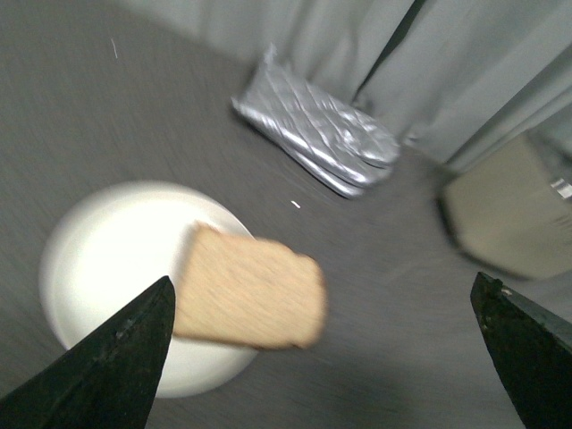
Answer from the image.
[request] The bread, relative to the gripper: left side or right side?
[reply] left
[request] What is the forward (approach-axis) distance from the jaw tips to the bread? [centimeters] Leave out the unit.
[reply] 17.1
